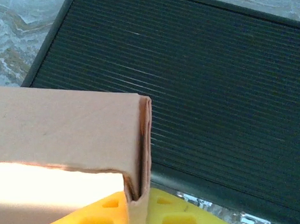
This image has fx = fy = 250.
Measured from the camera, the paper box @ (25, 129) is 7.3 cm away.
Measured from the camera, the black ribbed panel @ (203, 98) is 23.7 cm away.
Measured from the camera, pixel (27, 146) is 6.8 cm away.
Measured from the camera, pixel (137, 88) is 23.7 cm away.
